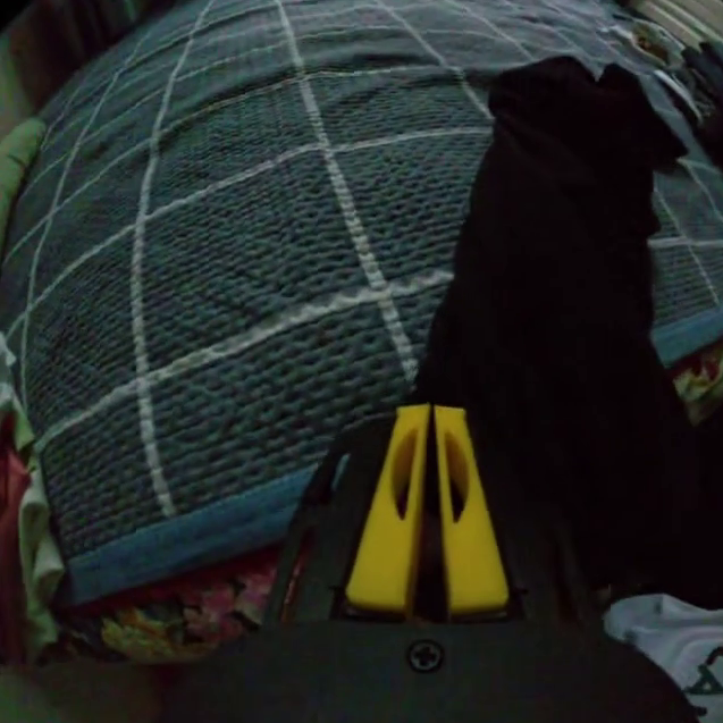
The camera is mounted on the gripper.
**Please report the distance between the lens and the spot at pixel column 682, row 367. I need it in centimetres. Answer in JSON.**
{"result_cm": 21.0}

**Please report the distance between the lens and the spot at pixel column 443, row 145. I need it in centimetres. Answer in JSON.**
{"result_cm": 28.3}

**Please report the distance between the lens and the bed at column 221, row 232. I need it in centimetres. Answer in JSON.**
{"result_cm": 25.9}

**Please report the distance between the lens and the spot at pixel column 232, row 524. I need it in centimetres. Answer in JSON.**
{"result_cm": 18.9}

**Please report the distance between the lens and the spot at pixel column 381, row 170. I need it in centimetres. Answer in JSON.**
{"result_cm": 27.2}

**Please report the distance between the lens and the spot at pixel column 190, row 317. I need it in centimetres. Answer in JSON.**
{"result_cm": 23.7}

